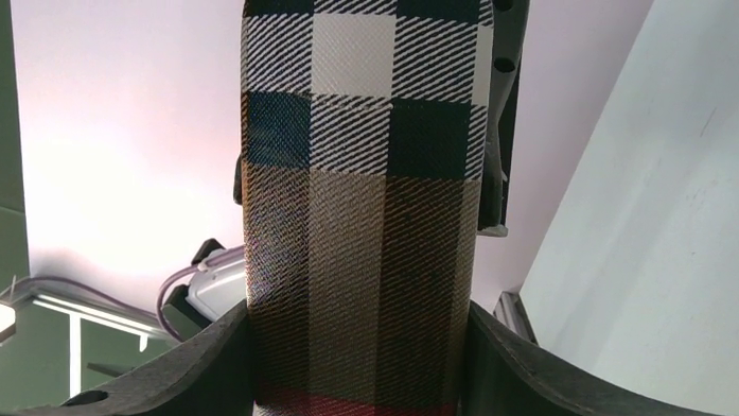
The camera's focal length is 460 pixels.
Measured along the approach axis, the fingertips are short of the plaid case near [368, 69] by 0.7 cm.
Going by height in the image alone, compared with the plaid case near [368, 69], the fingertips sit lower.
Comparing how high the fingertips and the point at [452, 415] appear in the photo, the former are higher.
